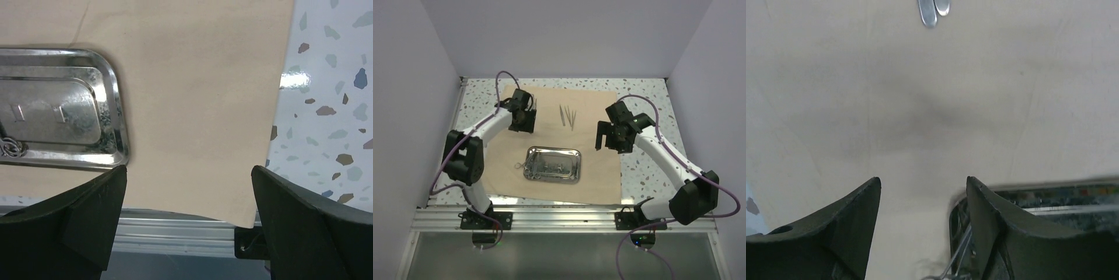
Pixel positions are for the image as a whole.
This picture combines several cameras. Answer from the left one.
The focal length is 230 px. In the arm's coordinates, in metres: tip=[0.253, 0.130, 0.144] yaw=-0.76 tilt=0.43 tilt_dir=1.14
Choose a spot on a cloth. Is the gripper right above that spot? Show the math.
Cloth: at (204, 99)
Spot straight below the gripper: (206, 107)
Offset right in the image ≈ -0.003 m
Offset up in the image ≈ 0.008 m
Image right, in the arm's axes = (cos(yaw), sin(yaw)) = (cos(-0.76), sin(-0.76)) = (0.725, -0.689)
Image up, in the arm's axes = (-sin(yaw), cos(yaw)) = (0.689, 0.725)
Move = offset right * image right + offset up * image up = -0.003 * (0.725, -0.689) + 0.008 * (0.689, 0.725) = (0.003, 0.008) m
Goal = tip + move = (0.253, 0.130) + (0.003, 0.008) = (0.256, 0.138) m
Distance to move = sqrt(0.003^2 + 0.008^2) = 0.009 m
Lined up (within 0.02 m)? 0.009 < 0.02, so yes
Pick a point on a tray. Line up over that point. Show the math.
Tray: at (64, 105)
Spot straight below the gripper: (206, 107)
Offset right in the image ≈ -0.180 m
Offset up in the image ≈ -0.005 m
Image right, in the arm's axes = (cos(yaw), sin(yaw)) = (cos(-0.76), sin(-0.76)) = (0.725, -0.689)
Image up, in the arm's axes = (-sin(yaw), cos(yaw)) = (0.689, 0.725)
Move = offset right * image right + offset up * image up = -0.180 * (0.725, -0.689) + (-0.005) * (0.689, 0.725) = (-0.134, 0.120) m
Goal = tip + move = (0.253, 0.130) + (-0.134, 0.120) = (0.119, 0.250) m
Distance to move = sqrt((-0.134)^2 + 0.120^2) = 0.180 m
Lined up before moving (within 0.02 m)? 0.180 >= 0.02, so no
